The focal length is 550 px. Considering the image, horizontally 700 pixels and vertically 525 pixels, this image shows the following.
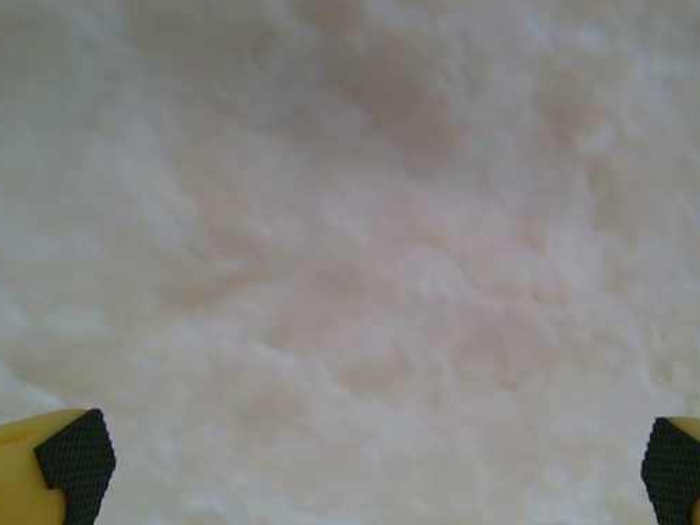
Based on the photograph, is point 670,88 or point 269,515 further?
point 670,88

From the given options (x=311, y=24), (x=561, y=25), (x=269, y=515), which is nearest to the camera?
(x=269, y=515)

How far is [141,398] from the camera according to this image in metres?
0.225

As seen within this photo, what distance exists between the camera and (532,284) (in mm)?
263

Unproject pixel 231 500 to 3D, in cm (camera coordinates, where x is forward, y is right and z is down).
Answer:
(22.8, -4.8, 9.7)

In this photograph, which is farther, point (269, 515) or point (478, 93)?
point (478, 93)

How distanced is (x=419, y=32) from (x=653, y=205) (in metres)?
0.152

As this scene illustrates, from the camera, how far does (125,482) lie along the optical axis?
0.221 m

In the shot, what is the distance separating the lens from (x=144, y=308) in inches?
9.03

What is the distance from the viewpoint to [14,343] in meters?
0.219

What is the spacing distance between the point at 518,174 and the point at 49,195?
0.694ft

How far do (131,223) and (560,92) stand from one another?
219mm

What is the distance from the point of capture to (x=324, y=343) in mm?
242

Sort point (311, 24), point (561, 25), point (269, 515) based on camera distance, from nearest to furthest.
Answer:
point (269, 515), point (311, 24), point (561, 25)

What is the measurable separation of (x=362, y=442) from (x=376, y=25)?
0.195 metres

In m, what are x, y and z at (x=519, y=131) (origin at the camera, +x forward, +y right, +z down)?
(0.271, 0.086, -0.066)

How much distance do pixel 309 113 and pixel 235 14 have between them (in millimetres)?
57

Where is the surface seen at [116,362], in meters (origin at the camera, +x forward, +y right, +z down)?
(0.225, -0.094, 0.040)

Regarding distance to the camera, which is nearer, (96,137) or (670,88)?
(96,137)

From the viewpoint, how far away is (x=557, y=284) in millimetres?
266

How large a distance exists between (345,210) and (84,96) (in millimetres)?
122

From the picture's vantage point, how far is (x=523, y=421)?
25.5cm

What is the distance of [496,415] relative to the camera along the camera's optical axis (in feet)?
0.828
